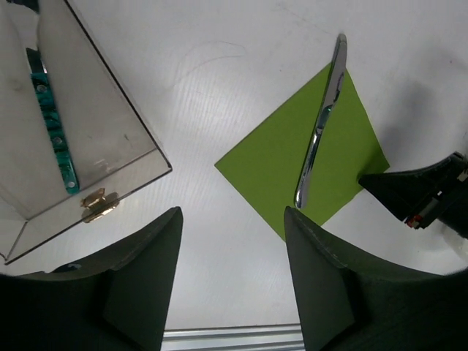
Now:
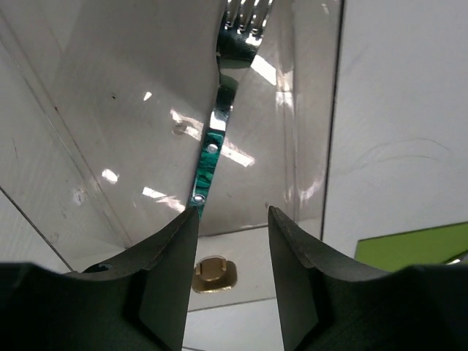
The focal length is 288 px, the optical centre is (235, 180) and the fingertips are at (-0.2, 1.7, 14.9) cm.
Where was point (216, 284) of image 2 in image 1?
[100, 209]
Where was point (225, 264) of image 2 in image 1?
[103, 190]
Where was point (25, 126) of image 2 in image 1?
out of view
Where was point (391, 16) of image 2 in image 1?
out of view
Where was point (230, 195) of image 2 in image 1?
[90, 136]
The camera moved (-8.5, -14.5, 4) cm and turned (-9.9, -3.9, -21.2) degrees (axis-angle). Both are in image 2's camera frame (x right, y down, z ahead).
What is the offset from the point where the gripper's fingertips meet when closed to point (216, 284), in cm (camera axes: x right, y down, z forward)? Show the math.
Match in image 1: (100, 209)
Lens distortion: small
Corrected for the turn = (100, 209) rotated by (9.9, 3.9, 21.2) degrees = (129, 114)
Parallax in y = 114 - 284 = -170 px
Pixels from centre = 114 - 180 = -66 px
Depth = (focal length · move down - pixels from centre · move ahead) / parallax = (288 · (-14.5) - (-66) · 4) / (-170) = (-4176 - (-264)) / (-170) = -3912 / (-170) = 23.0 cm
Right of the camera = (x - centre x) · depth / focal length = (216 - 235) · 23.0 / 288 = -1.5 cm
Down from the camera = (y - centre y) · depth / focal length = (284 - 180) · 23.0 / 288 = 8.3 cm
Offset = (right, down, depth) - fingertips = (-1.5, 8.3, 23.0) - (-0.2, 1.7, 14.9) = (-1.3, 6.6, 8.1) cm
Between the fingers? no
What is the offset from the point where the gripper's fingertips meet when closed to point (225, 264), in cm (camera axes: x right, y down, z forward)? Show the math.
Match in image 1: (103, 190)
Lens distortion: small
Corrected for the turn = (103, 190) rotated by (9.9, 3.9, 21.2) degrees = (137, 97)
Parallax in y = 97 - 264 = -167 px
Pixels from centre = 97 - 180 = -83 px
Depth = (focal length · move down - pixels from centre · move ahead) / parallax = (288 · (-14.5) - (-83) · 4) / (-167) = (-4176 - (-332)) / (-167) = -3844 / (-167) = 23.0 cm
Right of the camera = (x - centre x) · depth / focal length = (225 - 235) · 23.0 / 288 = -0.8 cm
Down from the camera = (y - centre y) · depth / focal length = (264 - 180) · 23.0 / 288 = 6.7 cm
Offset = (right, down, depth) - fingertips = (-0.8, 6.7, 23.0) - (-0.2, 1.7, 14.9) = (-0.6, 5.0, 8.1) cm
Between the fingers? no
